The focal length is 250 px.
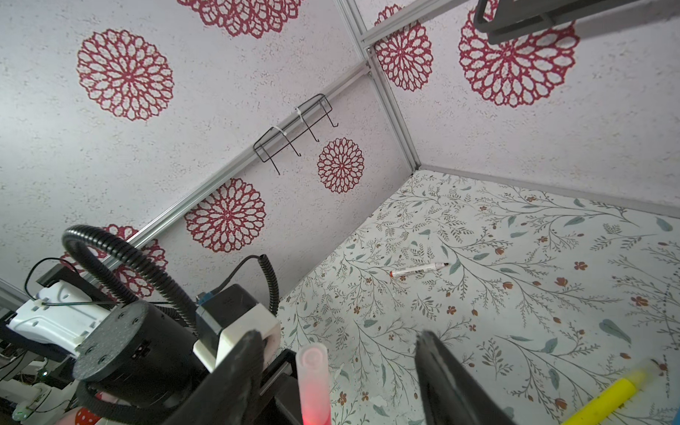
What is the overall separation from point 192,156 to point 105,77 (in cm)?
21.3

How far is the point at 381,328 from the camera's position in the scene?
0.518 metres

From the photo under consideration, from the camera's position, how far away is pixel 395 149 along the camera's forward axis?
2.926 feet

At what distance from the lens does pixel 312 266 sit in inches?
34.07

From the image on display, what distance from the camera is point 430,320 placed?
1.556 ft

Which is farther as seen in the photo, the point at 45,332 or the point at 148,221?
the point at 148,221

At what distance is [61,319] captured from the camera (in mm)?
306

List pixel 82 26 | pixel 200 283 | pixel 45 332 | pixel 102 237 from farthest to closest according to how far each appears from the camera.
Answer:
pixel 200 283
pixel 82 26
pixel 45 332
pixel 102 237

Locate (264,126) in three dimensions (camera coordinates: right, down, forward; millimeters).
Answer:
(-210, -224, 682)

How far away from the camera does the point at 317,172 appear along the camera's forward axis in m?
0.783

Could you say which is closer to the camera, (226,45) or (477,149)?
(226,45)

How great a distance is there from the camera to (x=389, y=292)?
0.569m

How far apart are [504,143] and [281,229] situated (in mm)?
640

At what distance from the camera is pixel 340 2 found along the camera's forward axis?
0.669 meters

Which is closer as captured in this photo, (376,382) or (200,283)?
(376,382)

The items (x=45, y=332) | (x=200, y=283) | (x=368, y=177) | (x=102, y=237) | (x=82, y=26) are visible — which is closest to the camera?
(x=102, y=237)

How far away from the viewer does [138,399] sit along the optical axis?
19.1 cm

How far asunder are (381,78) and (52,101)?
2.576 feet

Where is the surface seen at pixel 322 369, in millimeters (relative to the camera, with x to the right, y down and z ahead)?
(-8, 70, 122)

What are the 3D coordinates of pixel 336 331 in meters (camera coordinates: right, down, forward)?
(-0.007, 0.250, 0.570)

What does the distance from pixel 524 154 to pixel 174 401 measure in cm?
71.6

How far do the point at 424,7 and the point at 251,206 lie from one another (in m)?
0.616

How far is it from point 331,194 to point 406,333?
0.467m
